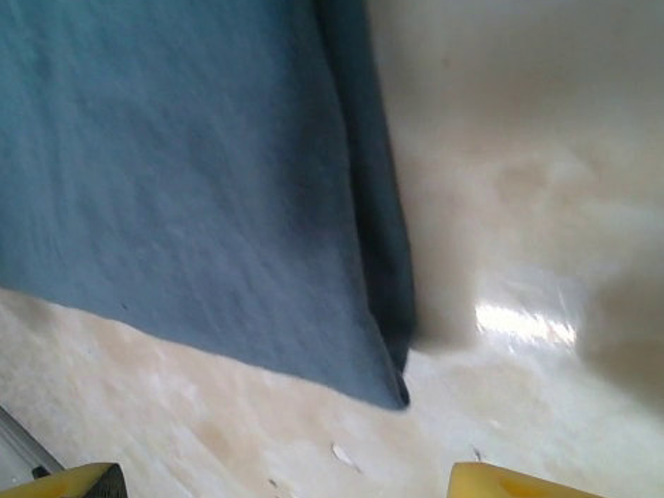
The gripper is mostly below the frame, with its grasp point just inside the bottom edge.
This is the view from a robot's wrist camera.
<question>You're trying to reach the blue cloth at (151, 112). Move left or right?</question>
<answer>left</answer>
<question>please estimate depth for the blue cloth
Measure in cm. Digits only.</question>
<answer>13.9</answer>
<question>Based on the hand-eye camera, up or down to aim at the blue cloth?</question>
<answer>up</answer>
